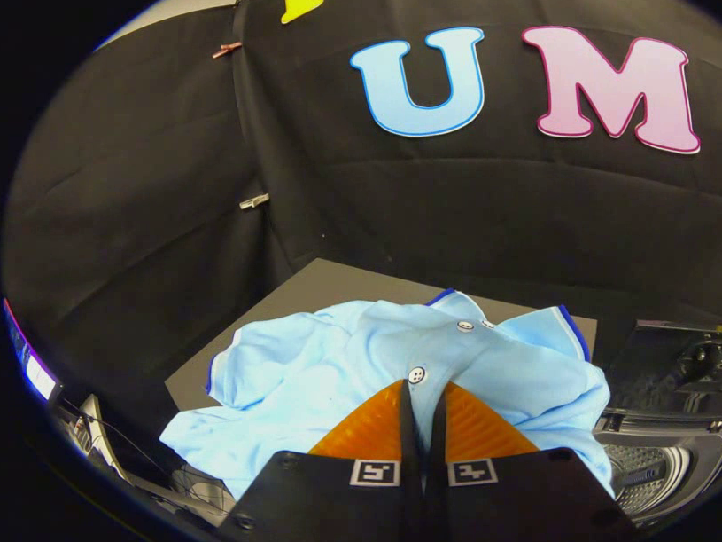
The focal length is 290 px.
### Looking at this photo, would you say the grey table near (312, 288) is nearer to the camera than the spot at pixel (288, 244)?
A: No
B: Yes
B

### Give me the depth of the spot at pixel (394, 179).
A: 75 cm
B: 162 cm
A

### What's the camera's distance to the spot at pixel (607, 168)?
A: 41 cm
B: 80 cm
A

### Camera-to-spot at pixel (337, 242) range?
A: 106 cm
B: 184 cm
C: 320 cm
A

### Can you measure the spot at pixel (499, 149) to the grey table near (312, 288)?
A: 82 cm
B: 52 cm
B

